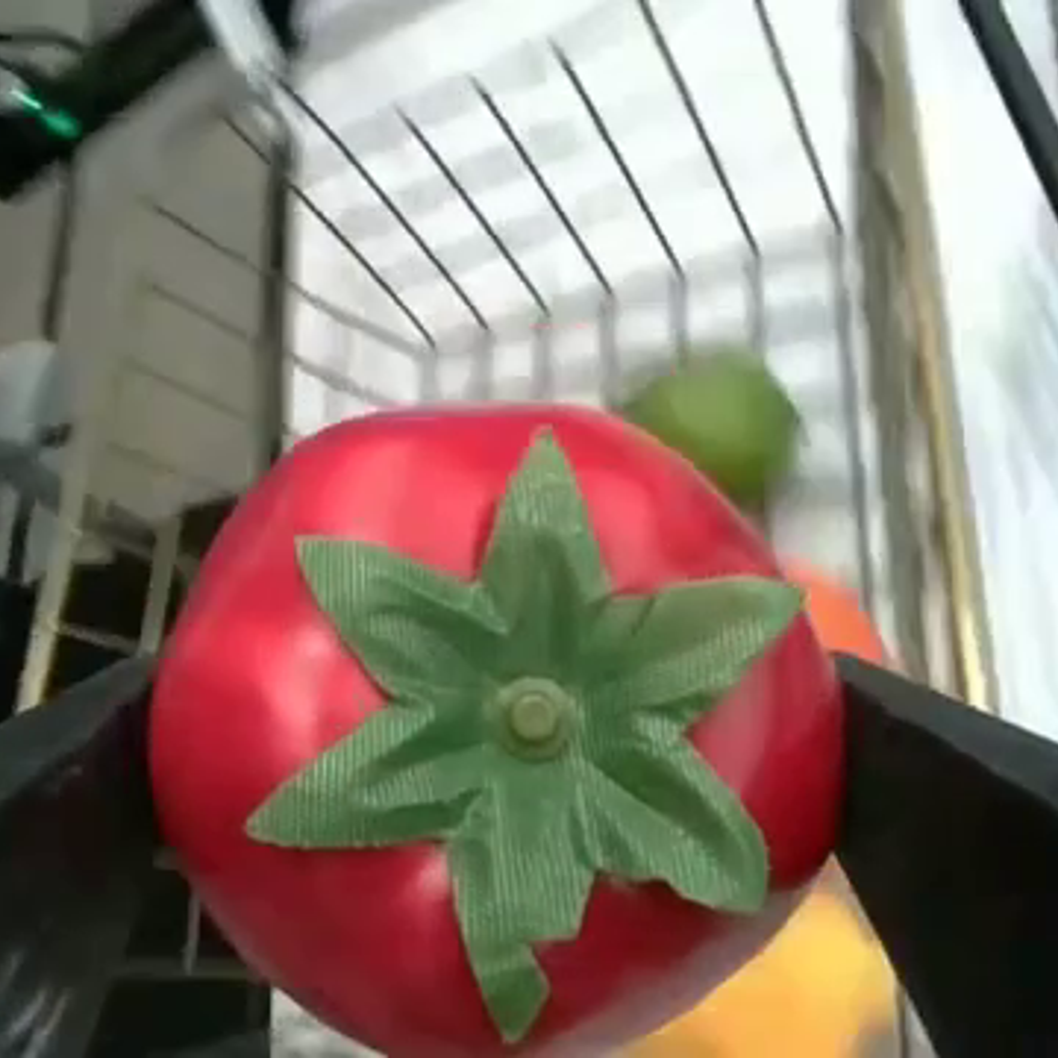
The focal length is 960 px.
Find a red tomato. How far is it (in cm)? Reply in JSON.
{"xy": [345, 924], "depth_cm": 7.9}
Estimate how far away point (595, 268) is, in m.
0.338
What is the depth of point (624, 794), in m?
0.079
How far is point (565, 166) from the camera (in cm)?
37.6
